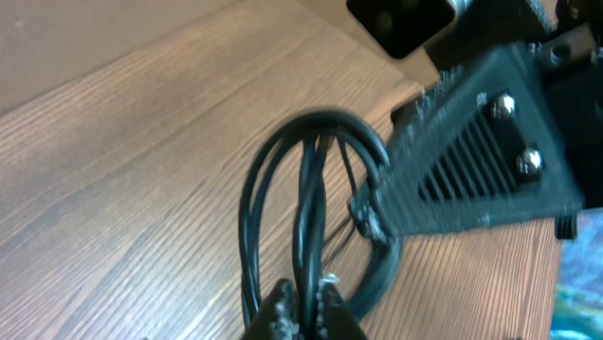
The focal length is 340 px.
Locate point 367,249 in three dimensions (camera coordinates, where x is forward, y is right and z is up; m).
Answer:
(0.498, 0.097, -0.116)

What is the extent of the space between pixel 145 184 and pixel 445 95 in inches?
17.15

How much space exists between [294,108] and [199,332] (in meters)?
0.38

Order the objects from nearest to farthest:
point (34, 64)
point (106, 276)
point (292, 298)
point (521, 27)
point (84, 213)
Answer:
point (292, 298) → point (521, 27) → point (106, 276) → point (84, 213) → point (34, 64)

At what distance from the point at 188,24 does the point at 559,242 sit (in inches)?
31.51

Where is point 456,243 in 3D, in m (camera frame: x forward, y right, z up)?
(0.548, 0.251, -0.118)

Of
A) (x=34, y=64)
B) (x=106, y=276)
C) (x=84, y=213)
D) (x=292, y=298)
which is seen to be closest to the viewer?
(x=292, y=298)

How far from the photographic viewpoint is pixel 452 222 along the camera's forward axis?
10.1 cm

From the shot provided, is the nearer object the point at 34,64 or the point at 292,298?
the point at 292,298

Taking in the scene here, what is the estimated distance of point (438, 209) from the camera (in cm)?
10.1

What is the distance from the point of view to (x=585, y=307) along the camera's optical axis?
0.88m

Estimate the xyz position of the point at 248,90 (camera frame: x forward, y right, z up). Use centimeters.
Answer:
(60.8, -9.3, 13.9)

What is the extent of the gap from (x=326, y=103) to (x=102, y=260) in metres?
0.43

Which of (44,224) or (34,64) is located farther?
(34,64)

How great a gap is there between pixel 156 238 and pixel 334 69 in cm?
47.3

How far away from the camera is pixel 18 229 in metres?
0.39

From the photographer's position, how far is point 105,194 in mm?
442

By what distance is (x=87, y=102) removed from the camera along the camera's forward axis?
1.666 ft

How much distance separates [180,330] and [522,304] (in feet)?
1.64

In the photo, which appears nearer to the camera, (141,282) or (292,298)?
(292,298)

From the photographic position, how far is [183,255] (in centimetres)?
42.6

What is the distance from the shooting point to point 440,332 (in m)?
0.46

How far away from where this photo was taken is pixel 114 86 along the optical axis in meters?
0.54
